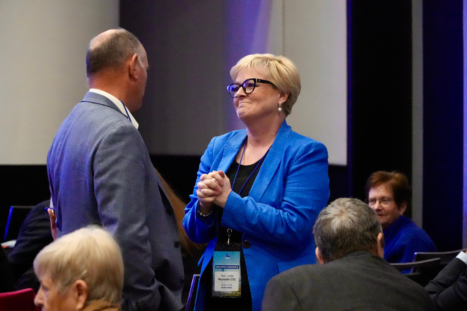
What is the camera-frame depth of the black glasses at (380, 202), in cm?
921.8
